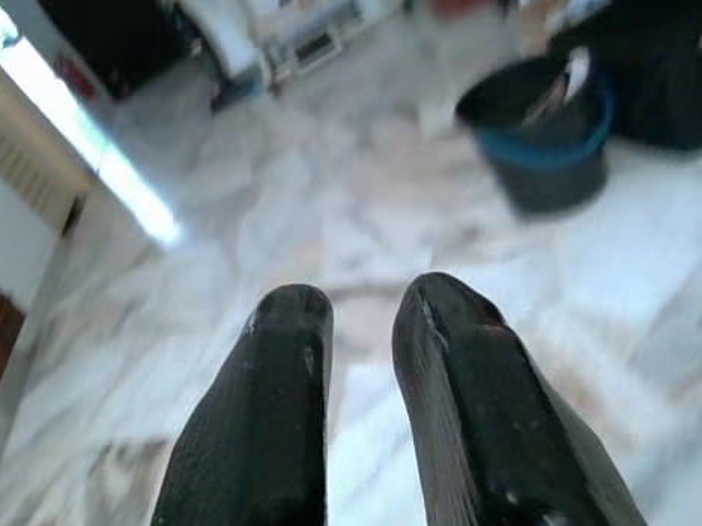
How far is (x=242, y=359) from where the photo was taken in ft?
0.240

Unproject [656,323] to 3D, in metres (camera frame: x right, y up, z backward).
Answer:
(0.522, -0.104, -1.055)

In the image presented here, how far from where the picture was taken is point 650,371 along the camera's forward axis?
0.997 metres

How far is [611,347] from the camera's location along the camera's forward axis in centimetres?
106.1

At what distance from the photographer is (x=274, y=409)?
64 millimetres

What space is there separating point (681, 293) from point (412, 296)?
44.60 inches

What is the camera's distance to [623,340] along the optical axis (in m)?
1.059

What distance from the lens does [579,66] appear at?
1.168 metres

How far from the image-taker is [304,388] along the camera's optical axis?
0.220 ft

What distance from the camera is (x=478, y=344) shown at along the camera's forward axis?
0.073m

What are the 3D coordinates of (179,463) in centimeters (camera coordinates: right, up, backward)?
(-1.8, -2.2, -6.4)

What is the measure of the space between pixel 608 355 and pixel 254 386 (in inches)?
42.96

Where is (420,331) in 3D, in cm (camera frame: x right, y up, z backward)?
(1.0, -1.0, -8.5)

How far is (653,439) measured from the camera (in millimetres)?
924
